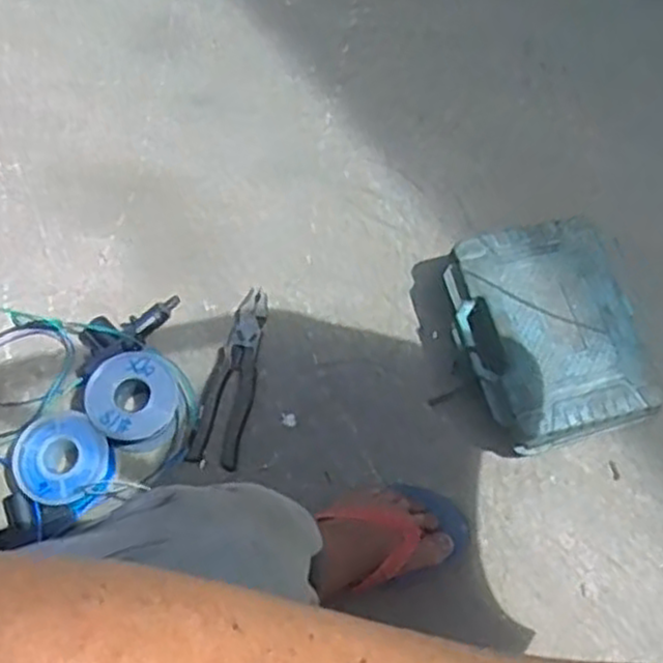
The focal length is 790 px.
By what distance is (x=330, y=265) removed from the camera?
95.9 cm

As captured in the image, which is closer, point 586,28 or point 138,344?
point 138,344

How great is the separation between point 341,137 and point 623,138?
36.1 cm

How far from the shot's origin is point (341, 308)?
94.5 cm

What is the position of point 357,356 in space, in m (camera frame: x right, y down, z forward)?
(0.031, 0.030, 0.925)

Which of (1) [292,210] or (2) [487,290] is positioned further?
(1) [292,210]

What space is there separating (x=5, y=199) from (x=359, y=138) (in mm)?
457

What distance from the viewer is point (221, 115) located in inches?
41.22

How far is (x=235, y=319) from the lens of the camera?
3.036 feet

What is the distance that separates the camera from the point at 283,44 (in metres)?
1.08

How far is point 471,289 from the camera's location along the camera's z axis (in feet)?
2.86

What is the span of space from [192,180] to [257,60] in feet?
0.68

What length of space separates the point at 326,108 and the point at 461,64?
0.19m

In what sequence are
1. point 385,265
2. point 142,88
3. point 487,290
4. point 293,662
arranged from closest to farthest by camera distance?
point 293,662, point 487,290, point 385,265, point 142,88

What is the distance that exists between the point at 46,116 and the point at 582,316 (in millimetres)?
737

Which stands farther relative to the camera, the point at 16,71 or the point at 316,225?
the point at 16,71

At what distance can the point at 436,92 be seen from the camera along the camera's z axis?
1.05m

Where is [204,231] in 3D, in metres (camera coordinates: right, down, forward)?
(-0.156, -0.123, 0.976)

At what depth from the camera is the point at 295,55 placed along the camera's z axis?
1076 millimetres

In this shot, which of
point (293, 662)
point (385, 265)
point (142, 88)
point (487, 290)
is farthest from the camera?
point (142, 88)

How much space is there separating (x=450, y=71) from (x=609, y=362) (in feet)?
1.50

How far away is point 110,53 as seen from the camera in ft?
3.59

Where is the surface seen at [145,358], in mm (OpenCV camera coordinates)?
(-206, 30, 875)
